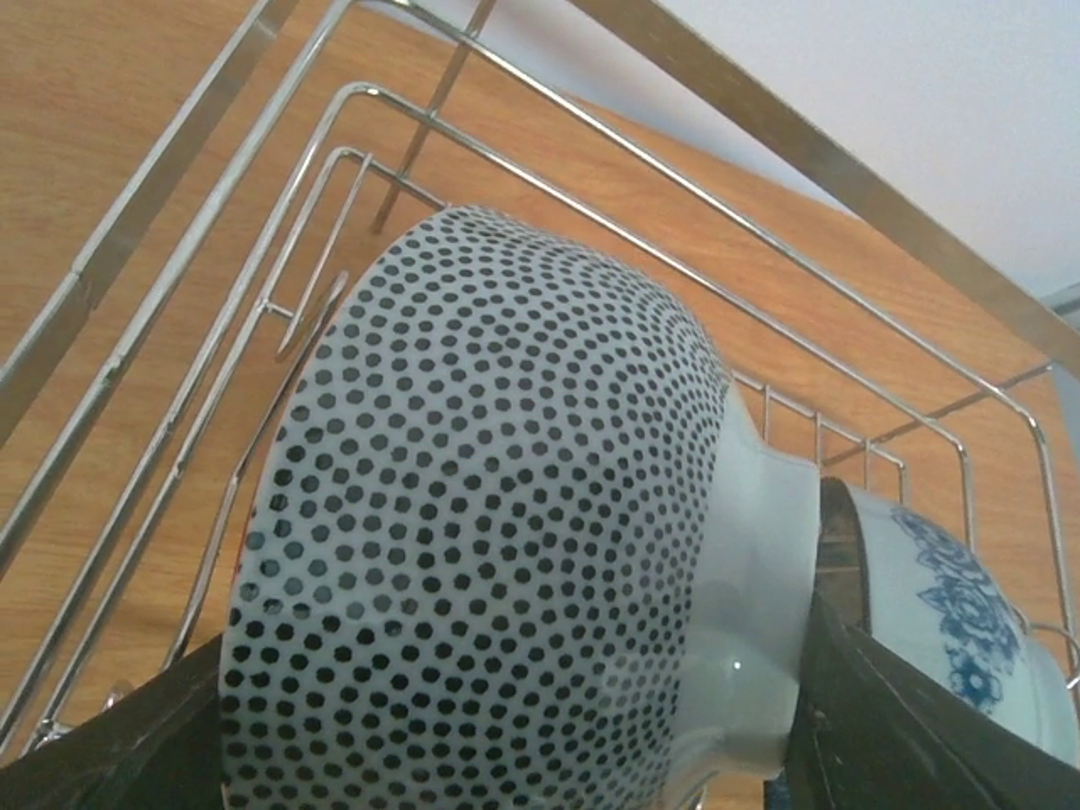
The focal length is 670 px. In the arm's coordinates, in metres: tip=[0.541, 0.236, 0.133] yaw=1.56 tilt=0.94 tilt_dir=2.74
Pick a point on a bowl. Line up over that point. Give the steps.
Bowl: at (523, 586)
Where the gripper would land: (539, 635)
Offset right in the image: about -0.014 m
Offset up in the image: about 0.003 m
Image right, in the arm's axes = (cos(yaw), sin(yaw)) = (cos(1.56), sin(1.56)) = (0.011, 1.000)
Image up, in the arm's axes = (-sin(yaw), cos(yaw)) = (-1.000, 0.011)
Move = offset right * image right + offset up * image up = -0.014 * (0.011, 1.000) + 0.003 * (-1.000, 0.011) = (-0.003, -0.014) m
Target = tip + move = (0.541, 0.236) + (-0.003, -0.014) = (0.538, 0.222) m
Length of the move = sqrt((-0.003)^2 + (-0.014)^2) = 0.014 m
Already lined up (within 0.02 m)? 0.014 < 0.02, so yes
